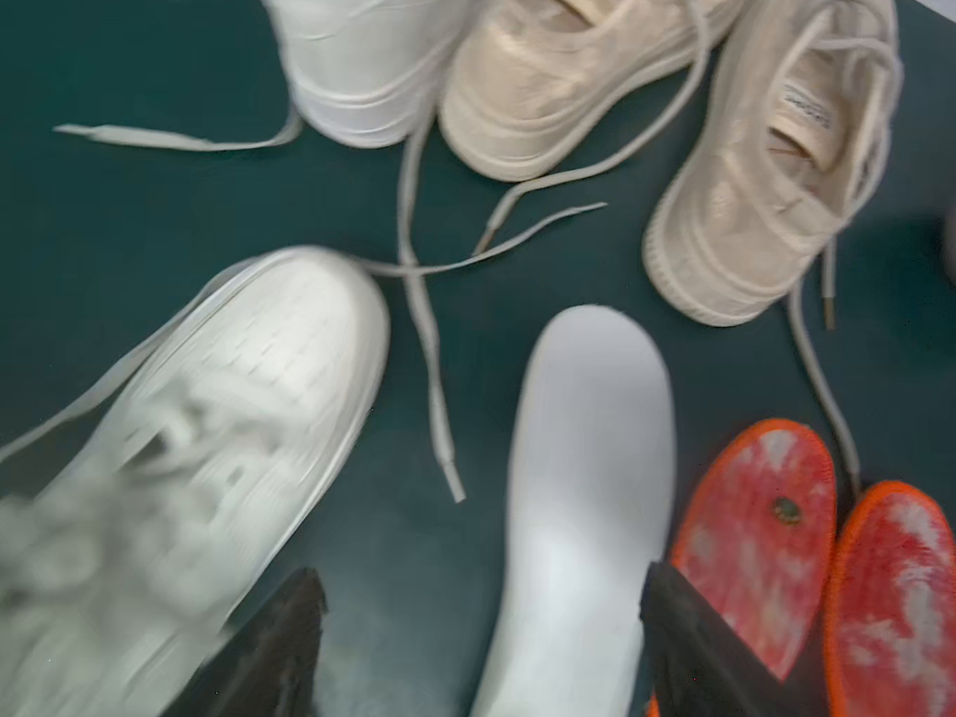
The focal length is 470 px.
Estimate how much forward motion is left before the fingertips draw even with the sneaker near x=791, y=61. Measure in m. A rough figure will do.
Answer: Approximately 0.20 m.
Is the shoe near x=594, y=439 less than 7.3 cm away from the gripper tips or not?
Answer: Nope
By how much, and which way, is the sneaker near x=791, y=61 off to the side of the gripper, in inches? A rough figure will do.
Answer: From here, 6 in to the right.
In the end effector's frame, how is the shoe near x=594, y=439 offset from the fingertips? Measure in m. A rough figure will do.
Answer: Move 0.06 m to the right, 0.06 m down and 0.13 m forward.
